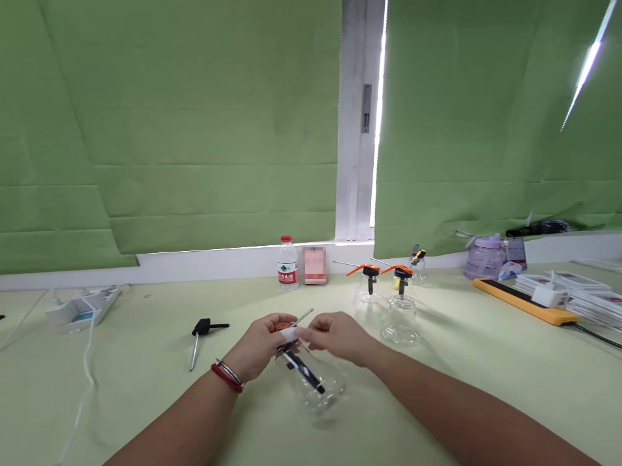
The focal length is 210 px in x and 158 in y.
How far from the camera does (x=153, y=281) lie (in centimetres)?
70.7

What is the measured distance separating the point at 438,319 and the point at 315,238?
445 mm

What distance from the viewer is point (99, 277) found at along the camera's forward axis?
722 millimetres

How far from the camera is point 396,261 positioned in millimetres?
751

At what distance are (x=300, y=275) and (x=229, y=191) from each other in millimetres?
421

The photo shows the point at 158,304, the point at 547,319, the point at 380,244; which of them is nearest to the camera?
the point at 547,319

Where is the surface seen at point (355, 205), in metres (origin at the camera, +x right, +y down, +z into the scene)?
(0.168, -0.138, 0.782)

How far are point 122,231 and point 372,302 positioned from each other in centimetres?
79.3

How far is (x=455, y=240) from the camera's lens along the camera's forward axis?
0.799m

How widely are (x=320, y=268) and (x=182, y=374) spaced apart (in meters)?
0.461

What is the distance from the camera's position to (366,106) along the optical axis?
0.679 meters

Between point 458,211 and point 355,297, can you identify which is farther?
point 458,211

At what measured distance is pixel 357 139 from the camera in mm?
704

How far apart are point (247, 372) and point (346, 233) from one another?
0.646m

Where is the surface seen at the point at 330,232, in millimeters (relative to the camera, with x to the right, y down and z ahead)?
(70, -3, 733)

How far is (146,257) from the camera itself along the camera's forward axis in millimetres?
701

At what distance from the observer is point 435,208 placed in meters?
0.743

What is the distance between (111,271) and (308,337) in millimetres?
817

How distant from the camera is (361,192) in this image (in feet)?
2.523

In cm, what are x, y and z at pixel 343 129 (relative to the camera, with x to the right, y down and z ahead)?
(11.1, -46.3, 69.9)

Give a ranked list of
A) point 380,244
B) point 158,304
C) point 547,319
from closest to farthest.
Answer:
point 547,319
point 158,304
point 380,244

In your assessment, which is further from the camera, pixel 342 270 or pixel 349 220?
pixel 349 220
